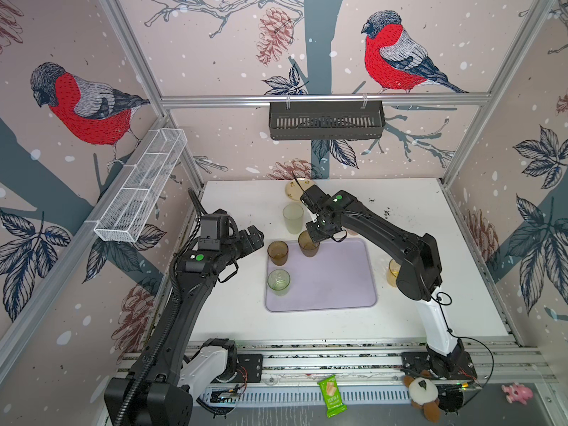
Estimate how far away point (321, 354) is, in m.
0.775
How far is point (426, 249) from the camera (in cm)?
56.4
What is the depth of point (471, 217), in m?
1.081
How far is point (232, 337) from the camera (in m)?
0.794
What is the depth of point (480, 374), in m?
0.730
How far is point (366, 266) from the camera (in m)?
0.952
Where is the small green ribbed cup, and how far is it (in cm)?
(278, 279), 90.7 cm
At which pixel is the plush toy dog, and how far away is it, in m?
(424, 393), 0.680 m
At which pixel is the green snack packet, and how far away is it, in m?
(329, 388), 0.701 m
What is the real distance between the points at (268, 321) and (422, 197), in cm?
83.1
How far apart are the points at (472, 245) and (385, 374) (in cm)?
64.1
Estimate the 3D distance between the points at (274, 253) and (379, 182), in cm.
60.5
